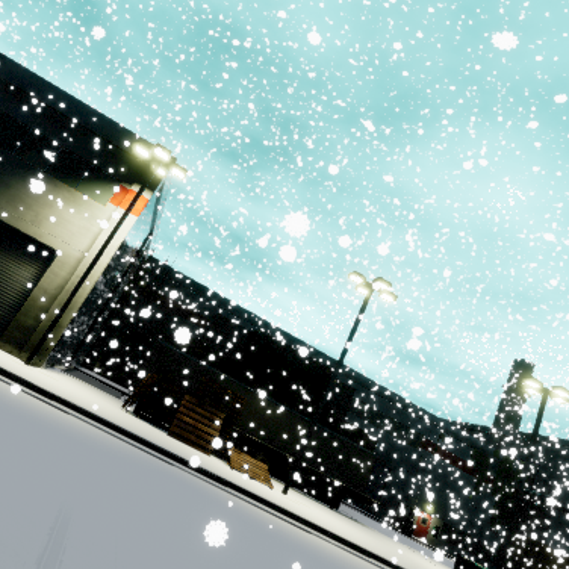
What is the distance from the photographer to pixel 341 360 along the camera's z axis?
21.9 m

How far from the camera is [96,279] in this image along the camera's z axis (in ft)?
67.8

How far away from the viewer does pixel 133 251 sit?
3040cm

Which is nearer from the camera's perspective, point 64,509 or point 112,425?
point 64,509

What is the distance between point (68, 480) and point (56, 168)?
57.1 ft

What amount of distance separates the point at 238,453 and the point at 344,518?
7.56 m

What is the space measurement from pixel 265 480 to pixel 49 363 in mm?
11502

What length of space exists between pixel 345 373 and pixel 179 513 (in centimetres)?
3932

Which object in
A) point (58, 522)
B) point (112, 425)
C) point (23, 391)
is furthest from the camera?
point (112, 425)

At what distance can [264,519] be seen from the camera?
13383 millimetres

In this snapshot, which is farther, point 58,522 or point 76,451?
point 76,451

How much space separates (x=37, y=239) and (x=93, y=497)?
16.0 m

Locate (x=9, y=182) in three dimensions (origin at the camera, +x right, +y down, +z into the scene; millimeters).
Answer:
(-11883, -4442, 20322)

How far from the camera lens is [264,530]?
1183cm

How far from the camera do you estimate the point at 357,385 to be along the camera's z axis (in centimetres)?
4785

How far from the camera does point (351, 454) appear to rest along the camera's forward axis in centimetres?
3031

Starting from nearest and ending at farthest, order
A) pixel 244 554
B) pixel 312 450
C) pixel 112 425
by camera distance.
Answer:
pixel 244 554, pixel 112 425, pixel 312 450

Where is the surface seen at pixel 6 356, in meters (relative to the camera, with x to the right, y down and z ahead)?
(-10.02, 2.54, 17.37)

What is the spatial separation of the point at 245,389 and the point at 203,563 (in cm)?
2208

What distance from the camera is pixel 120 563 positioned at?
211 inches

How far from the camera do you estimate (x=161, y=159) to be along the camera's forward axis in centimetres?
2046

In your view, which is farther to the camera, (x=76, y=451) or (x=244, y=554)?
(x=76, y=451)

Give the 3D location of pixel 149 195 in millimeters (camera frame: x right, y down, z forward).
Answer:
(-6279, -4125, 21921)
